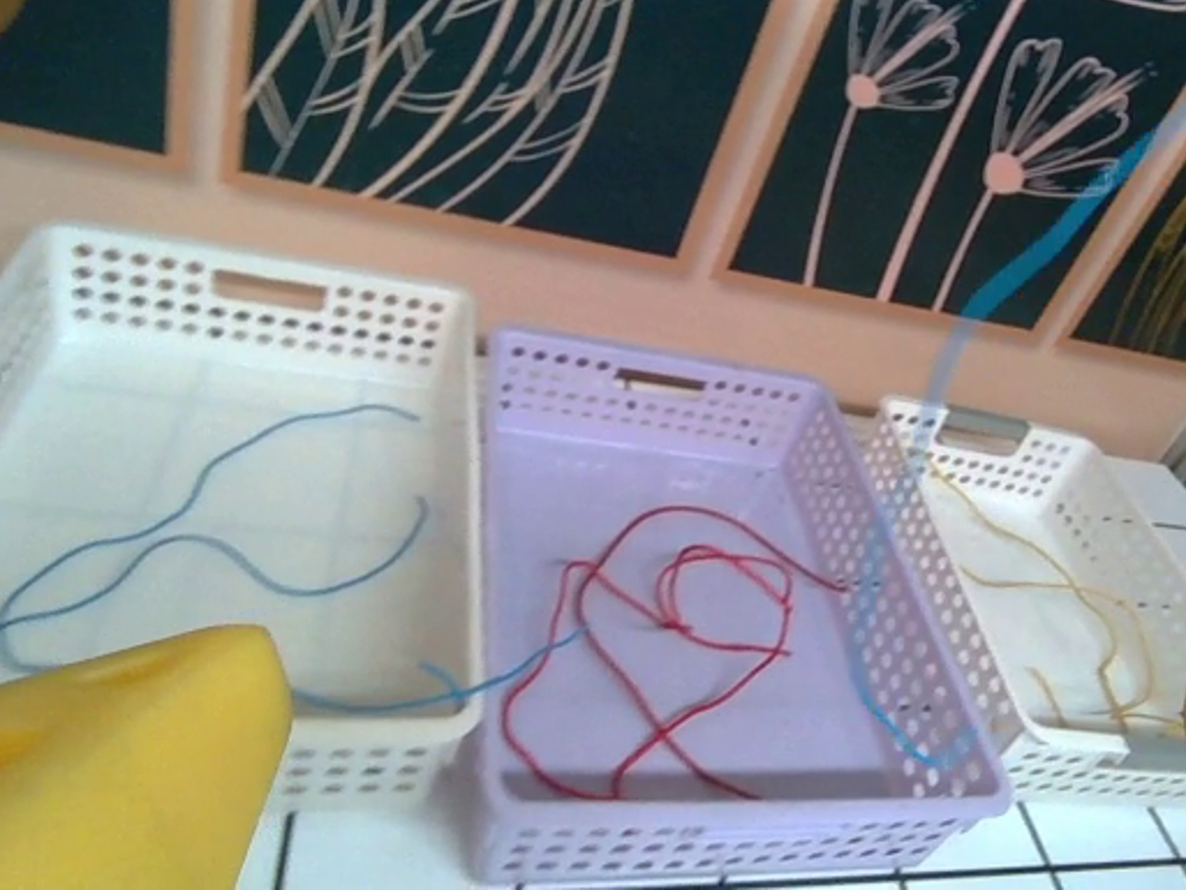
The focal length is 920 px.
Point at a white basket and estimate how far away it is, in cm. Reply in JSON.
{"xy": [1043, 484], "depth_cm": 78.0}
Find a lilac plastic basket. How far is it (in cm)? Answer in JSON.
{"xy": [606, 433], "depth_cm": 66.4}
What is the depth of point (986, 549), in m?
0.73
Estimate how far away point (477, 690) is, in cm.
38.0
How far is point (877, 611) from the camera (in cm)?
56.7
